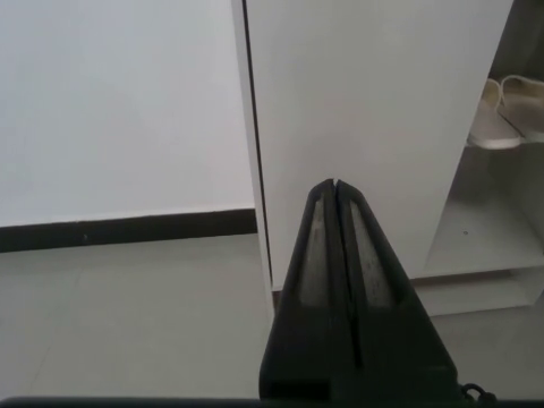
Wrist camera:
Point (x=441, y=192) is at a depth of 0.428 m.
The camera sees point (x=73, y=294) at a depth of 0.720 m.
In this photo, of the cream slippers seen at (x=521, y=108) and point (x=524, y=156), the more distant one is point (x=524, y=156).
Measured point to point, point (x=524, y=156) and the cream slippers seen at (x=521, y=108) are 0.160 m apart.
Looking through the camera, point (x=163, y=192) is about 0.725 m away.
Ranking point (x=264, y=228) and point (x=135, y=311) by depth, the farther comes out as point (x=135, y=311).
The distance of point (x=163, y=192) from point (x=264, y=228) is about 0.352 m.
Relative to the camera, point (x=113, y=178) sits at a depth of 0.703 m.
